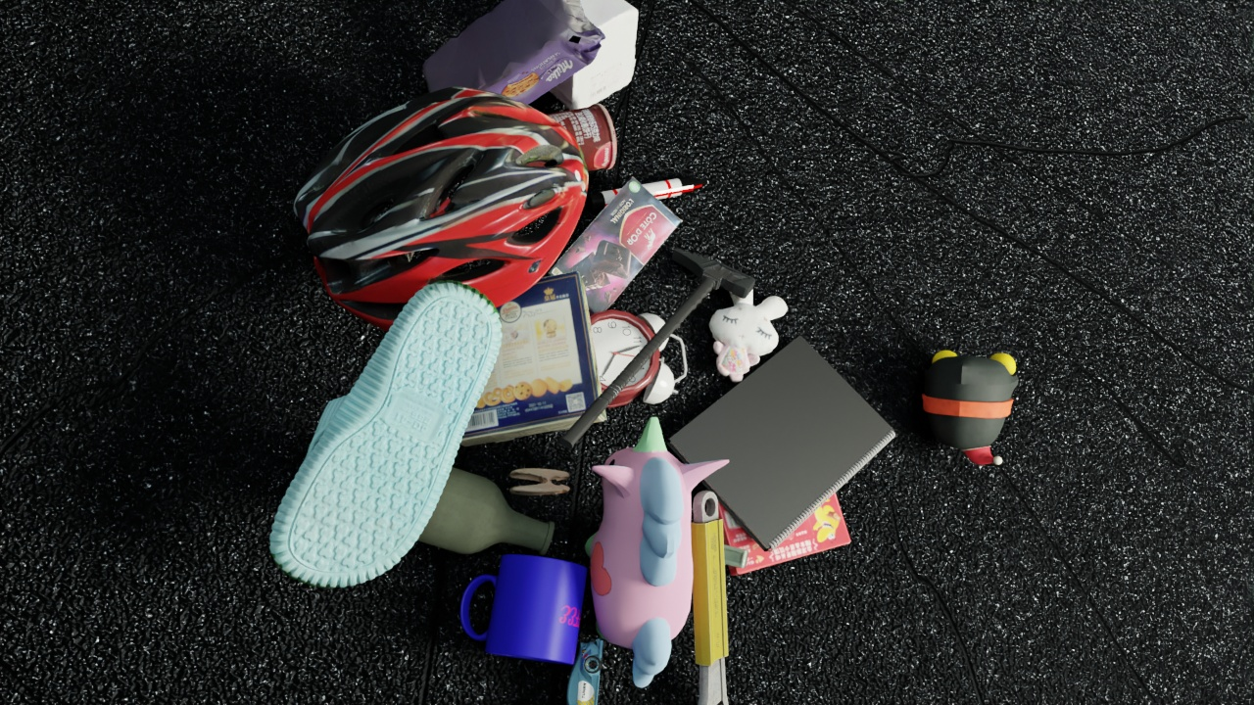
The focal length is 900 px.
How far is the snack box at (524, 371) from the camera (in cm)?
86.5
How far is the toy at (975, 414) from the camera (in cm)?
98.8
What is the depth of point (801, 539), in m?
0.91
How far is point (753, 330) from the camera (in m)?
0.95
